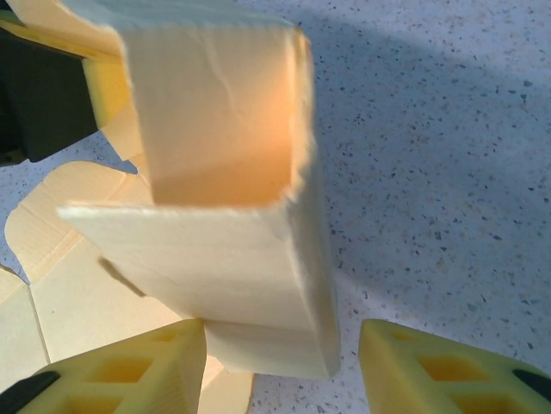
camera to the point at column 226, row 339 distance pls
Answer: 103 mm
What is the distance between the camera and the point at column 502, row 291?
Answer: 167 mm
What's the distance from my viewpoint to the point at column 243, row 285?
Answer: 72 mm
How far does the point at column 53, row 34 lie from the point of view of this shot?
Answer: 158 mm
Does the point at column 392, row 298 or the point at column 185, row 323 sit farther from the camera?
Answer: the point at column 392, row 298
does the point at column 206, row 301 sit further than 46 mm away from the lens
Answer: yep
